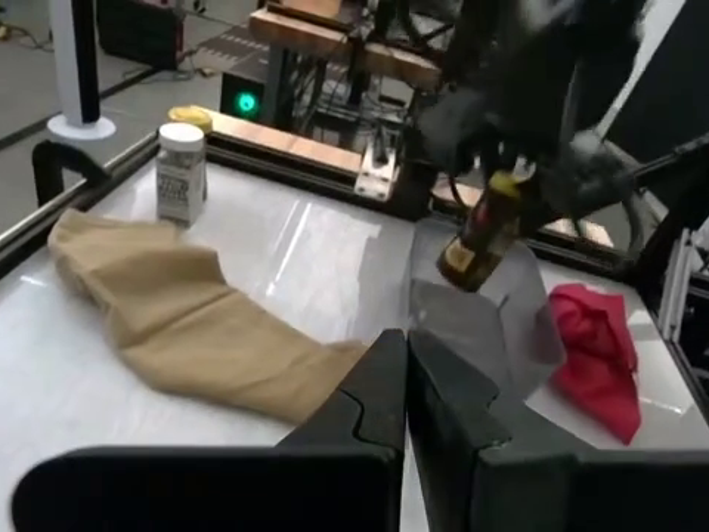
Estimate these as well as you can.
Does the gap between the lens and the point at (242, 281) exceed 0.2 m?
yep

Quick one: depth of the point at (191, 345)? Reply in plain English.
Approximately 0.421 m.

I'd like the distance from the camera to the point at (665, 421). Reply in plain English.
Roughly 0.495 m from the viewpoint.

